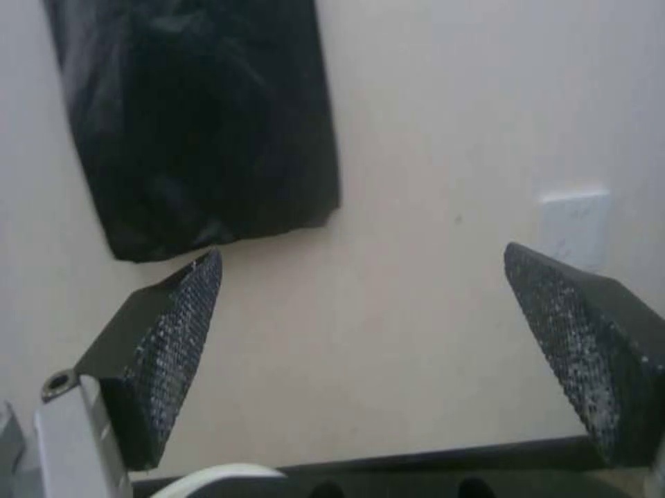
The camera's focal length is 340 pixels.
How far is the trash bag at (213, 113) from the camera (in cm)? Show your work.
Real size ≈ 30.3 cm
Edges: (72, 134), (328, 96)
Apparent size = √((328 - 72)² + (134 - 96)²) = 259 px
Distance = focal length · real size / apparent size = 340 · 30.3 / 259 = 39.8 cm
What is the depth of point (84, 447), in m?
0.062
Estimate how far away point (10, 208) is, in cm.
47.2
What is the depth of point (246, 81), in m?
0.382
